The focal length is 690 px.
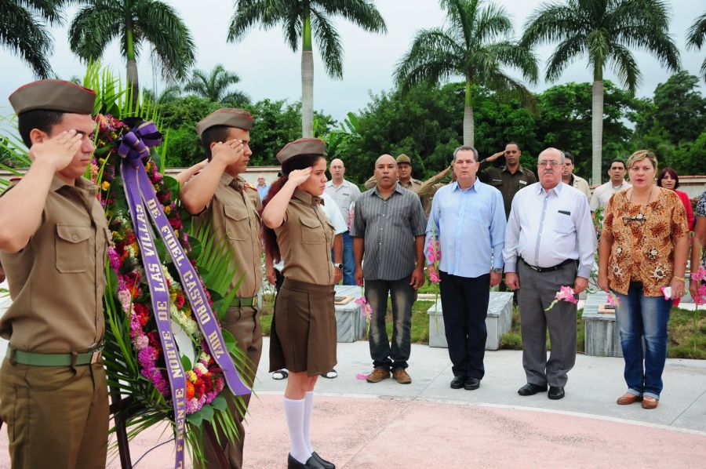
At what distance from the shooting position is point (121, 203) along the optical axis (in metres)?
2.77

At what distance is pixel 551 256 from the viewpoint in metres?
5.54

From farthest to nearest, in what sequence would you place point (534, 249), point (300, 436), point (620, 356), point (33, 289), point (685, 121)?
point (685, 121), point (620, 356), point (534, 249), point (300, 436), point (33, 289)

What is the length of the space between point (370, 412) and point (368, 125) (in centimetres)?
3047

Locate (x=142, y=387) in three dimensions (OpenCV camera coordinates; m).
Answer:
(-0.82, 0.59, 2.66)

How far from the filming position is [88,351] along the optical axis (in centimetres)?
233

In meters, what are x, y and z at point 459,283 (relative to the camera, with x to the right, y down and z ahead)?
(0.92, 0.43, 5.96)

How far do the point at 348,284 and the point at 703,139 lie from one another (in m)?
35.8

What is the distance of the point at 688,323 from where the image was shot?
782cm

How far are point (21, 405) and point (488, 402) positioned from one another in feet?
13.0

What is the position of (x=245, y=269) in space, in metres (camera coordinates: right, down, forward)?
(-0.55, 0.18, 3.52)

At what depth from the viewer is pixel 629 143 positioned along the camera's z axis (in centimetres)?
3956

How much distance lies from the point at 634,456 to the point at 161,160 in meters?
3.31

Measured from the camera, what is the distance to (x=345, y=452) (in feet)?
14.4

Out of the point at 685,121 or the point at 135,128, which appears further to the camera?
the point at 685,121

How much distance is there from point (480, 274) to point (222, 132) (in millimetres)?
3072

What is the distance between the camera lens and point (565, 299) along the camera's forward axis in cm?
550

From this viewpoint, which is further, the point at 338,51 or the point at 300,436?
the point at 338,51

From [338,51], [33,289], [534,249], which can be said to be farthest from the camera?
[338,51]

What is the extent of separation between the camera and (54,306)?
2.23 meters

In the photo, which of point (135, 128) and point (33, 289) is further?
point (135, 128)

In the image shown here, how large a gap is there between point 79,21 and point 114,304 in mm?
26537

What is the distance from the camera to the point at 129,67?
87.4ft
